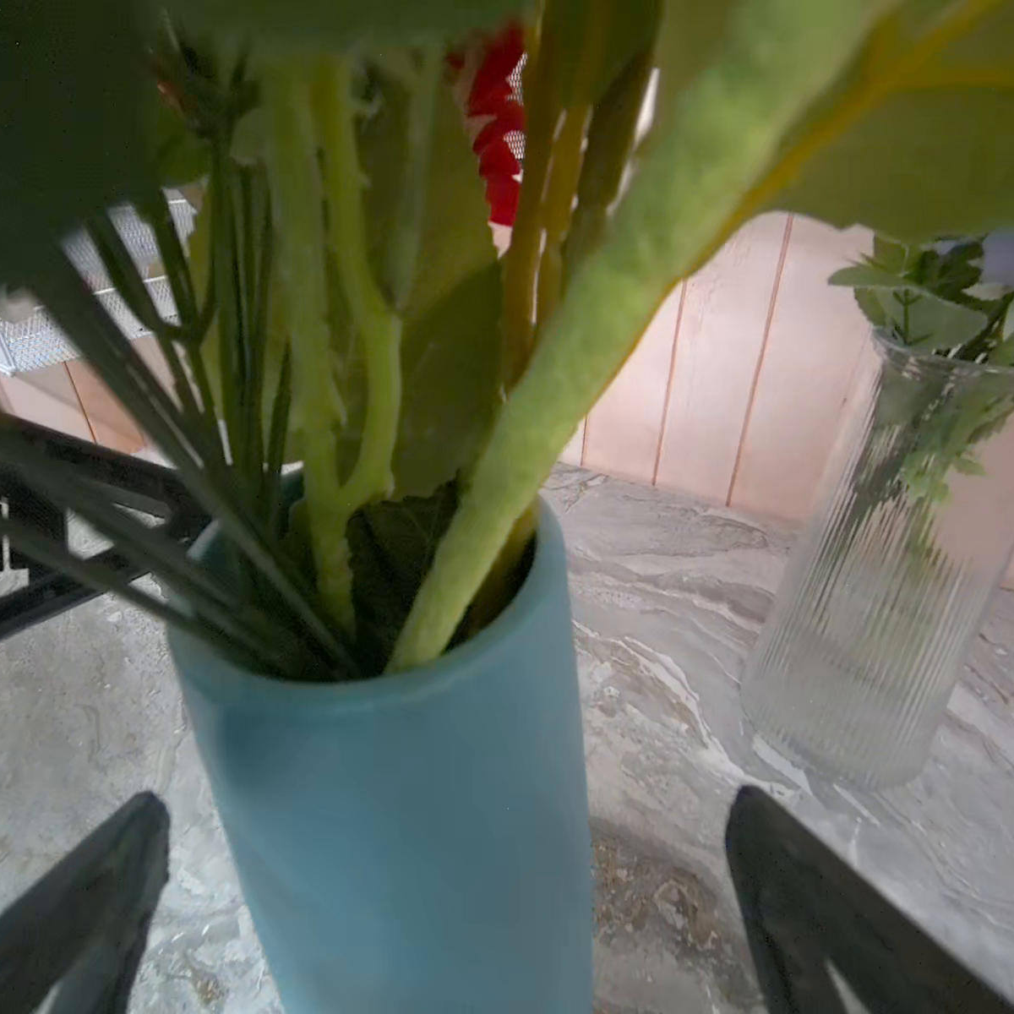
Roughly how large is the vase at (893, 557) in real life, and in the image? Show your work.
Physical size ≈ 20.0 cm
Edges: (803, 764), (979, 364)
Size in the image = √((979 − 803)² + (764 − 364)²) = 437 px
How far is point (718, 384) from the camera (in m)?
0.49
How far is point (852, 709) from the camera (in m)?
0.27
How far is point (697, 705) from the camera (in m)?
0.33
